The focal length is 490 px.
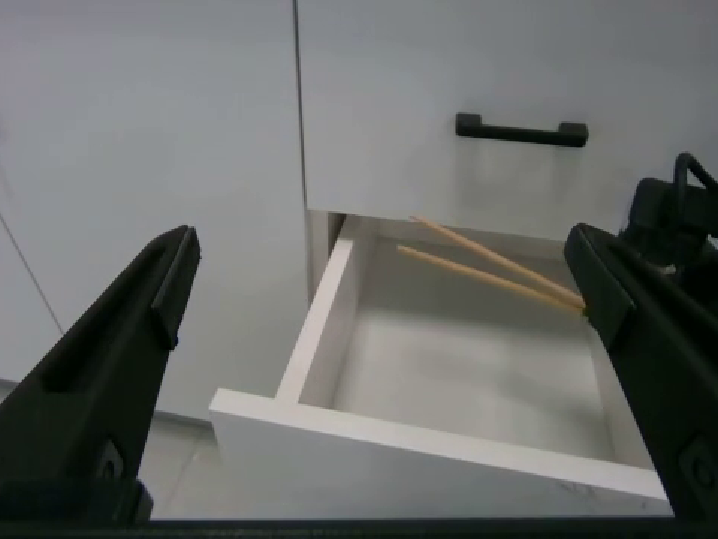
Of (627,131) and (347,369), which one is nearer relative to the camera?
(627,131)

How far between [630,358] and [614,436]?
1.563ft

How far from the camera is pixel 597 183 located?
16.89 inches

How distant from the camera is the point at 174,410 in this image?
751 millimetres

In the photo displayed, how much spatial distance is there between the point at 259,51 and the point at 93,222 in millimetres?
292

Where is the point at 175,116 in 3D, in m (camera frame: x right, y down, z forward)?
(-0.171, -0.142, 0.457)

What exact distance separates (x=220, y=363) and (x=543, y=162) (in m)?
0.470

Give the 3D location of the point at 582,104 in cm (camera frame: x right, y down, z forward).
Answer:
(17.5, -12.9, 39.2)

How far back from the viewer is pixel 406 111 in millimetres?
418

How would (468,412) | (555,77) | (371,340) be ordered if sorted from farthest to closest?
(371,340), (468,412), (555,77)

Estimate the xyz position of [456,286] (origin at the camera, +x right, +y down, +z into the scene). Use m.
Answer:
(0.128, 0.024, 0.656)

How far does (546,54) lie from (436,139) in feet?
0.343

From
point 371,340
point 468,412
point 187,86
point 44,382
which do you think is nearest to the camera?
point 44,382

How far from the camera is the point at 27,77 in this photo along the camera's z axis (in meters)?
0.460

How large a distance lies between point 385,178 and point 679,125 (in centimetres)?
23.8

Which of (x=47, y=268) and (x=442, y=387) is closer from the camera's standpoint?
(x=442, y=387)

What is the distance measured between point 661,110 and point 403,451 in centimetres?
32.3

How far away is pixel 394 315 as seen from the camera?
618mm

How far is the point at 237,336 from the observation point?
62.2 centimetres

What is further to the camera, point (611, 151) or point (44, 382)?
point (611, 151)

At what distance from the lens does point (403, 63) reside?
0.395 m

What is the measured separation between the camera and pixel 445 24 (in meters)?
0.374

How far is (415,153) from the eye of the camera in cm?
43.9
